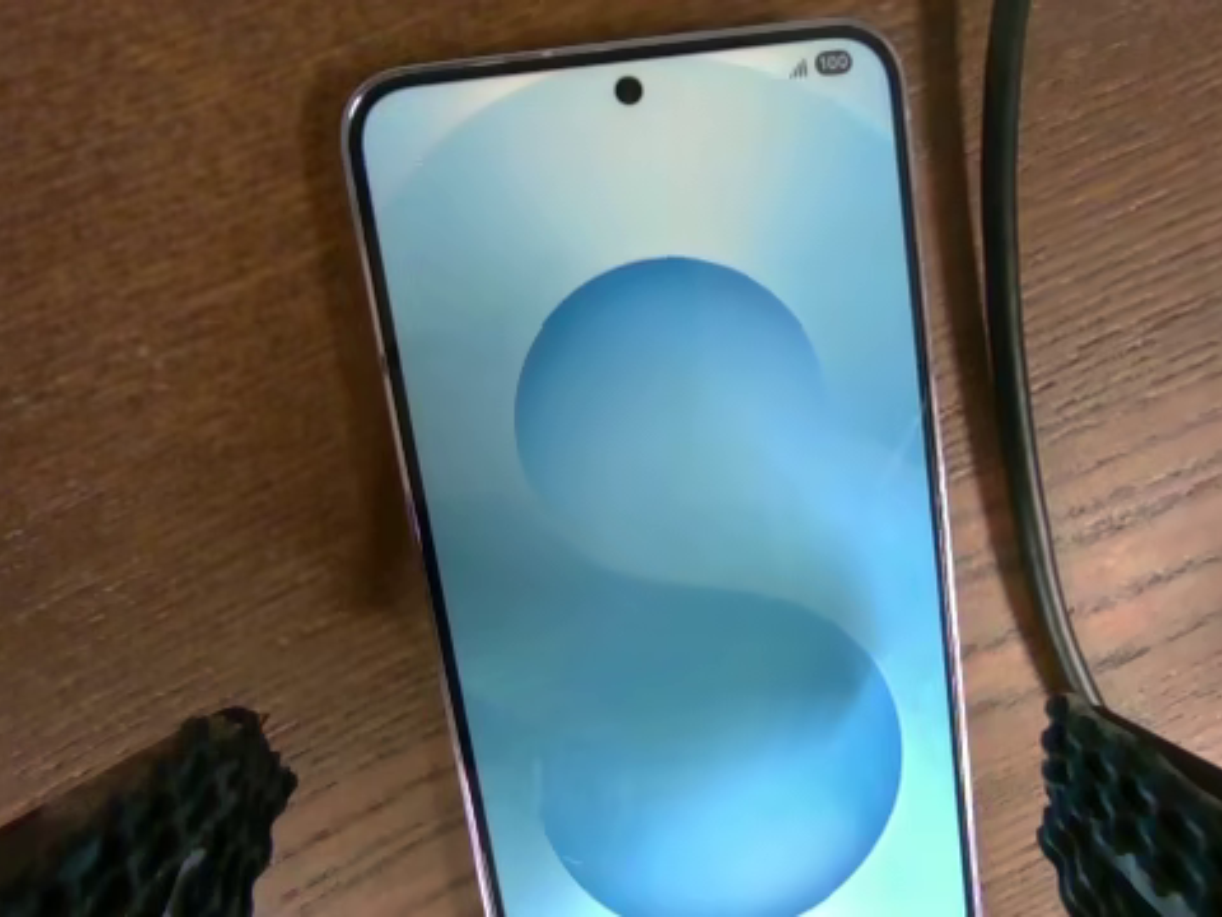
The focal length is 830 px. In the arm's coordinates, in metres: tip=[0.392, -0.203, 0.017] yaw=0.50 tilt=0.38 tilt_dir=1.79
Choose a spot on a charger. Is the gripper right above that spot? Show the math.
Charger: at (1022, 383)
Where the gripper would land: (648, 695)
Error right in the image ≈ 0.055 m
Error up in the image ≈ 0.043 m
Image right, in the arm's axes = (cos(yaw), sin(yaw)) = (cos(0.50), sin(0.50)) = (0.878, 0.479)
Image up, in the arm's axes = (-sin(yaw), cos(yaw)) = (-0.479, 0.878)
Move = error right × image right + error up × image up = 0.055 × (0.878, 0.479) + 0.043 × (-0.479, 0.878) = (0.028, 0.064) m
Goal = tip + move = (0.392, -0.203) + (0.028, 0.064) = (0.420, -0.139) m
Distance to move = √(0.028² + 0.064²) = 0.070 m
Lined up (within 0.02 m)? 0.070 ≥ 0.02, so no
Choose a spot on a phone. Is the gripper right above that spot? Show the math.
Phone: at (655, 485)
Where the gripper would land: (648, 695)
Error right in the image ≈ 0.001 m
Error up in the image ≈ 0.029 m
Image right, in the arm's axes = (cos(yaw), sin(yaw)) = (cos(0.50), sin(0.50)) = (0.878, 0.479)
Image up, in the arm's axes = (-sin(yaw), cos(yaw)) = (-0.479, 0.878)
Move = error right × image right + error up × image up = 0.001 × (0.878, 0.479) + 0.029 × (-0.479, 0.878) = (-0.013, 0.026) m
Goal = tip + move = (0.392, -0.203) + (-0.013, 0.026) = (0.379, -0.177) m
Distance to move = √((-0.013)² + 0.026²) = 0.029 m
Lined up (within 0.02 m)? 0.029 ≥ 0.02, so no
